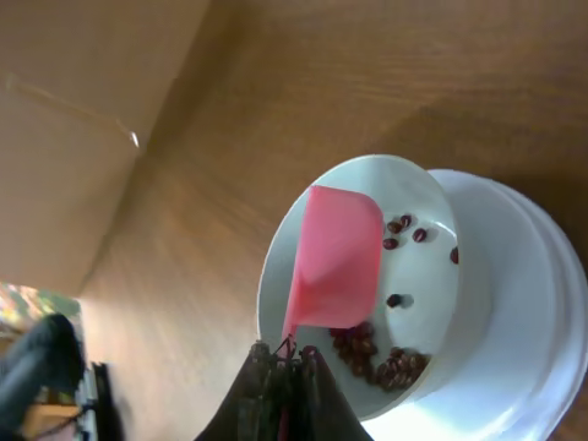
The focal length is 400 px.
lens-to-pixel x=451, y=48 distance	290 millimeters.
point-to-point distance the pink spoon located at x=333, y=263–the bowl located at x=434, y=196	75 millimeters.
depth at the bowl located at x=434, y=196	164 millimeters.
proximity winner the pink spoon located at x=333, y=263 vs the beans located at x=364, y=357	The pink spoon.
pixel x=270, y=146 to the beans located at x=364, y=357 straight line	297 millimeters.
